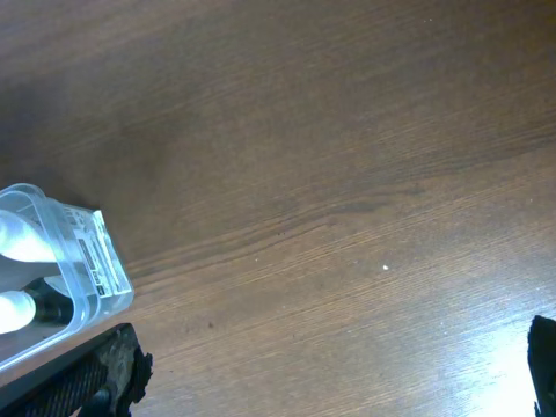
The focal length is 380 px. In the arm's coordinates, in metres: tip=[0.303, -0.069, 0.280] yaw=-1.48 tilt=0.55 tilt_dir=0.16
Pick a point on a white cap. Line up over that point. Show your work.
White cap: at (6, 311)
Going straight down, the gripper lands at: (332, 276)
Gap right in the picture ≈ -0.245 m
Gap up in the picture ≈ -0.022 m
Picture right, in the arm's axes = (cos(yaw), sin(yaw)) = (cos(-1.48), sin(-1.48)) = (0.091, -0.996)
Picture up, in the arm's axes = (-sin(yaw), cos(yaw)) = (0.996, 0.091)
Move = gap right · picture right + gap up · picture up = -0.245 · (0.091, -0.996) + (-0.022) · (0.996, 0.091) = (-0.044, 0.242) m
Target = tip + move = (0.303, -0.069) + (-0.044, 0.242) = (0.259, 0.173) m
Length of the move = √((-0.044)² + 0.242²) = 0.246 m
Lined up before moving (within 0.02 m)? 0.246 ≥ 0.02, so no
